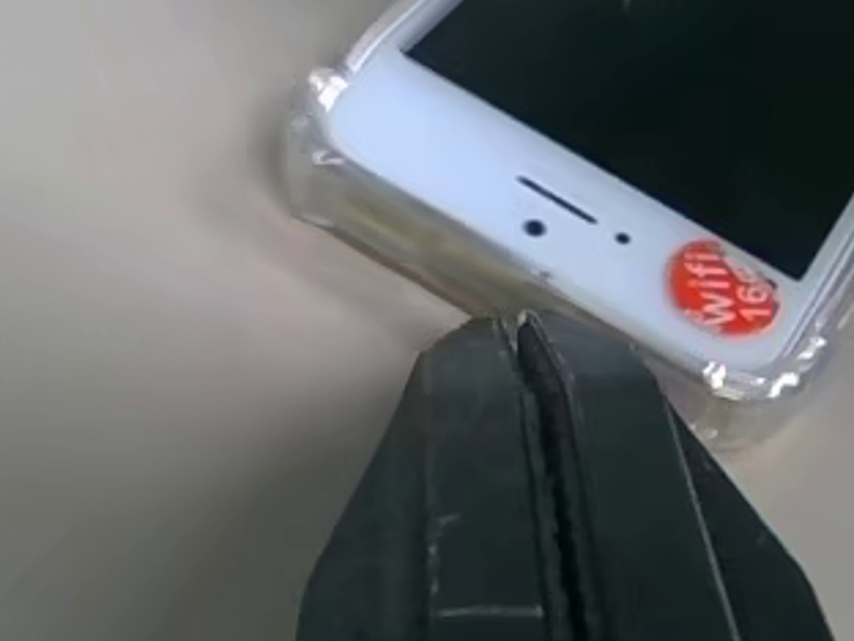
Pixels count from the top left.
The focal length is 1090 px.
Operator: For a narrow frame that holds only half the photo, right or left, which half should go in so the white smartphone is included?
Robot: right
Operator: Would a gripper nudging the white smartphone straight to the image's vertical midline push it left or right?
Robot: left
